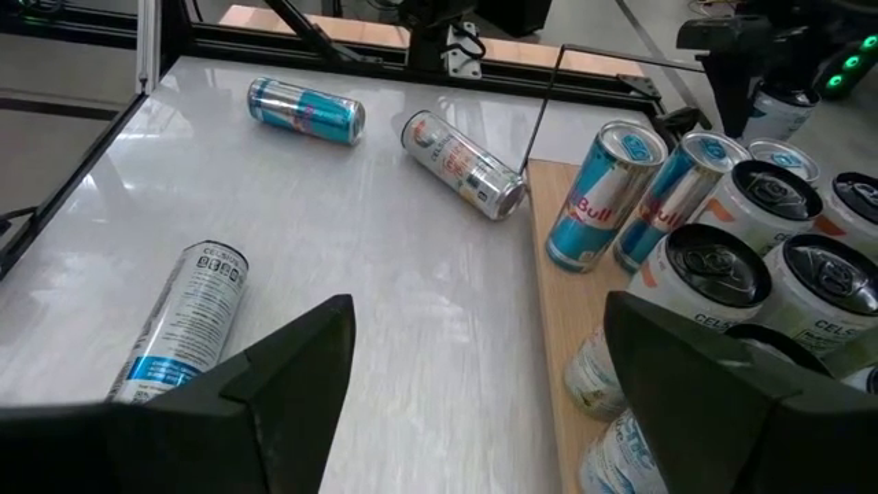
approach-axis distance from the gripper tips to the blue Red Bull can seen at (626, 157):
224 millimetres
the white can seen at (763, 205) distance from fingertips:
248 millimetres
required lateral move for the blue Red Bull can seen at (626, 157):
Right
